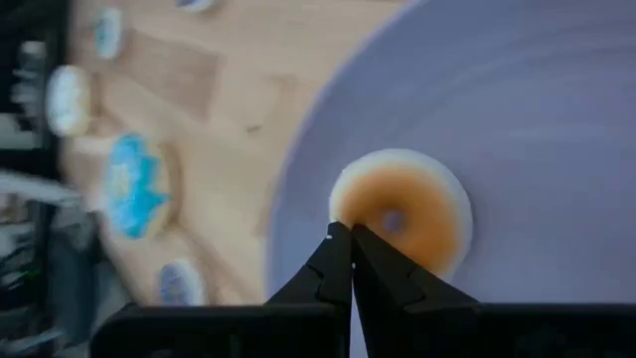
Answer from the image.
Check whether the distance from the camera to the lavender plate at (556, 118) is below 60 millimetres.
No.

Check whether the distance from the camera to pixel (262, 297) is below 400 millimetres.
Yes.

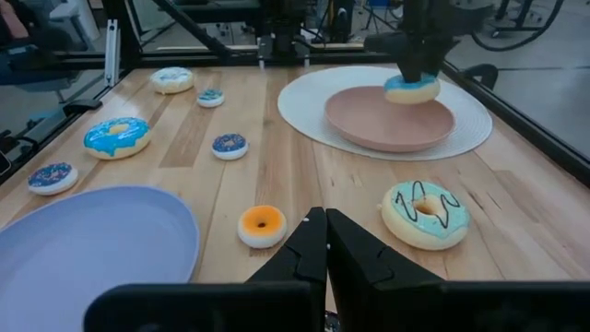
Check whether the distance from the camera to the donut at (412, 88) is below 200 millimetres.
No.

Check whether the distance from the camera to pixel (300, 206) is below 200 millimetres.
No.

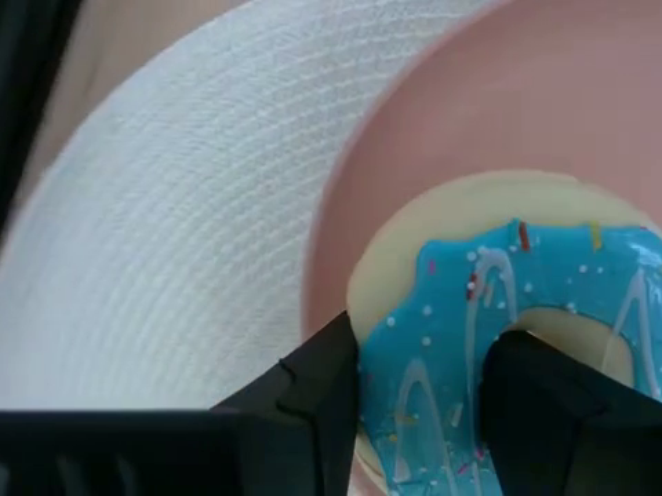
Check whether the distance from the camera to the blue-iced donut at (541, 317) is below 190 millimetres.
Yes.

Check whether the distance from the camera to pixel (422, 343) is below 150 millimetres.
Yes.

